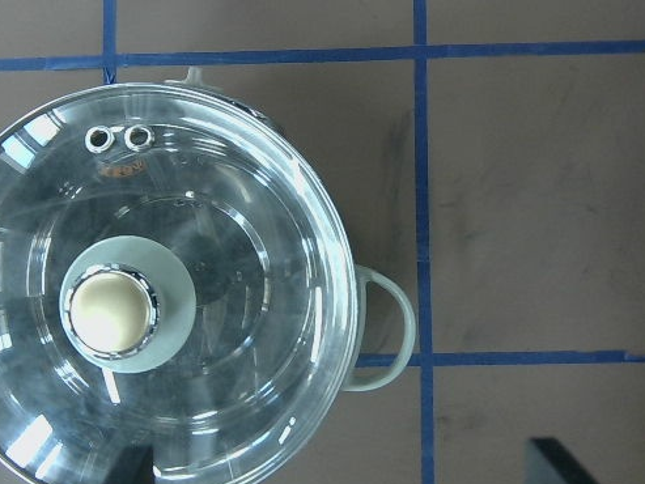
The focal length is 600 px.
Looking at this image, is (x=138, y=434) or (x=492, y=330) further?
(x=492, y=330)

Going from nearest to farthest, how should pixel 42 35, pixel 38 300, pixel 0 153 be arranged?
pixel 0 153
pixel 38 300
pixel 42 35

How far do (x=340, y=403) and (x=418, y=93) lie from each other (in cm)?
24.8

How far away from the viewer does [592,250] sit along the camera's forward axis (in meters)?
0.475

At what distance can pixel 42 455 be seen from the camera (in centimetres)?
34.5

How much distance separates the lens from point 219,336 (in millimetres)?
420

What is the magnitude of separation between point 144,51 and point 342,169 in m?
0.180

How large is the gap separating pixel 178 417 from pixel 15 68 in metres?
0.299

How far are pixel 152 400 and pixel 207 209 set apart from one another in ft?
0.456

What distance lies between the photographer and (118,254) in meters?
0.295

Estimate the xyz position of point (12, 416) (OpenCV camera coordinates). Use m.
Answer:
(-0.180, 0.102, 0.346)

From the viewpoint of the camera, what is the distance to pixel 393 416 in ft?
1.569

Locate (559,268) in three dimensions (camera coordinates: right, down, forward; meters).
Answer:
(0.182, 0.021, 0.476)

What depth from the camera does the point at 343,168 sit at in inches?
18.48

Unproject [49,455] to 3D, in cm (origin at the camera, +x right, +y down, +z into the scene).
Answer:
(-15.9, 12.4, 34.7)

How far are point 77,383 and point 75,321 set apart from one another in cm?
14.2

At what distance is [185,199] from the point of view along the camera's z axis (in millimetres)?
409

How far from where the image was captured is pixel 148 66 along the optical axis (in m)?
0.464

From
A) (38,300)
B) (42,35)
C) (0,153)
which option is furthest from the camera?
(42,35)

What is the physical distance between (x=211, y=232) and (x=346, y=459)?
211 millimetres

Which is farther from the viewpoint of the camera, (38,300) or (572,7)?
(572,7)

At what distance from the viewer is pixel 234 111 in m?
0.334

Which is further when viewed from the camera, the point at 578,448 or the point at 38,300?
the point at 578,448
